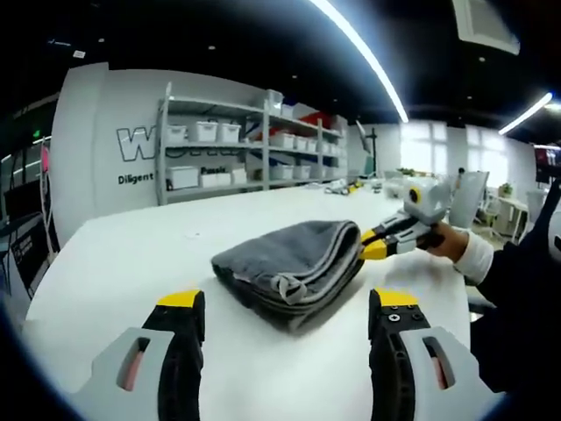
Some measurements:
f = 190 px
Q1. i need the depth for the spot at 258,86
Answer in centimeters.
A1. 315.4

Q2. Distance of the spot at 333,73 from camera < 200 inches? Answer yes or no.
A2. Yes.

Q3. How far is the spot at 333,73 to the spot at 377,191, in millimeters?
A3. 2884

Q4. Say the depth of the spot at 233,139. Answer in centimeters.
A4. 230.5

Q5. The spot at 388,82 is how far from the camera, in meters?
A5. 2.395

